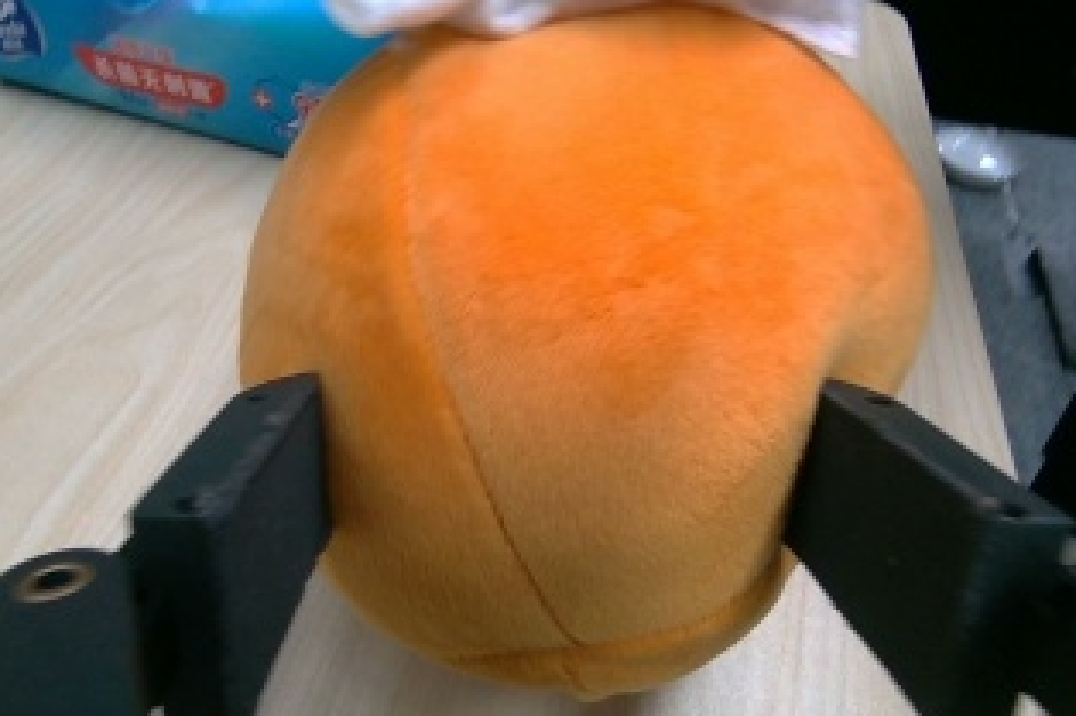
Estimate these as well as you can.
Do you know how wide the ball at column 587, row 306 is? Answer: 7.3cm.
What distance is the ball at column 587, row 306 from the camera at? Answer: 7.8cm.
